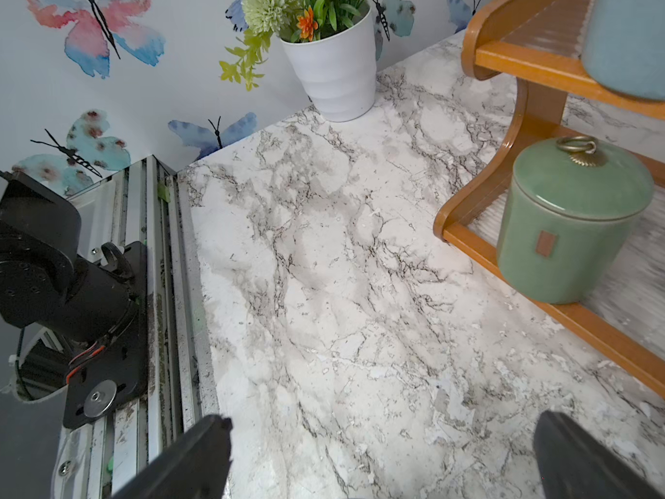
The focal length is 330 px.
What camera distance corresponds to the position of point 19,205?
0.928ft

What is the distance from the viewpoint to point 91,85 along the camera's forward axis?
19.98 inches

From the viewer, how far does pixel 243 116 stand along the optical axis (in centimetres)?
60.1

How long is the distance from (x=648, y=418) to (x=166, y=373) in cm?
38.7

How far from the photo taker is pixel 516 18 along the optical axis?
20.4 cm

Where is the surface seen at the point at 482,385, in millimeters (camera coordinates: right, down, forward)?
(113, 95, 231)

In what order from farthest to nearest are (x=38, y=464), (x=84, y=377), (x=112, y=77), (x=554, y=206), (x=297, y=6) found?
1. (x=112, y=77)
2. (x=297, y=6)
3. (x=84, y=377)
4. (x=38, y=464)
5. (x=554, y=206)

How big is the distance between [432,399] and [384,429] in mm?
41

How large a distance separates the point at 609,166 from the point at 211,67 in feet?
1.82

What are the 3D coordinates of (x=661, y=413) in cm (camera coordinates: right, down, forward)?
(21.5, 10.0, 18.5)

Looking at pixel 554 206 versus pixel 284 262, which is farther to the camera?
pixel 284 262

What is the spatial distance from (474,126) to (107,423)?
0.48 meters

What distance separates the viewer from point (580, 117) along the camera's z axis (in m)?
0.35

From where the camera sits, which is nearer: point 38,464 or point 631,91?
point 631,91

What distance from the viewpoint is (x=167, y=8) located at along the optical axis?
48.5 cm

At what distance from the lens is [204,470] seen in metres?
0.09

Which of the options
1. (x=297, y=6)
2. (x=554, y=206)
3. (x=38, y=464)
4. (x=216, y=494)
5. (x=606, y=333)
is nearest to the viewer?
(x=216, y=494)

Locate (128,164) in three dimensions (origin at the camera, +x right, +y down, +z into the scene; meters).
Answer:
(-0.329, -0.130, 0.583)

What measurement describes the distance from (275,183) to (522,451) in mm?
380

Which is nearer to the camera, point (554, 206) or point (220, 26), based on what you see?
point (554, 206)

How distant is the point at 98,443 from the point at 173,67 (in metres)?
0.47

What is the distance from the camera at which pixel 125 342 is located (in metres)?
0.35

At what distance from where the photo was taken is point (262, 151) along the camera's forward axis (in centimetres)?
50.7
